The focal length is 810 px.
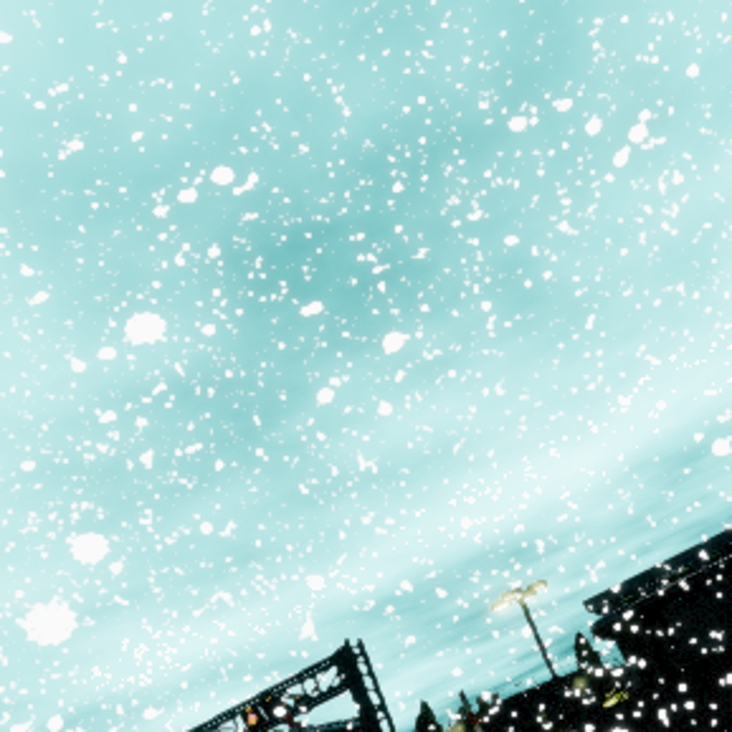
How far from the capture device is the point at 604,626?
41.5 meters

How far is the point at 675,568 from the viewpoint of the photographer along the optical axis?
4100cm

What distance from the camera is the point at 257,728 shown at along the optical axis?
2459 cm

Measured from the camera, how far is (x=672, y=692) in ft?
79.8
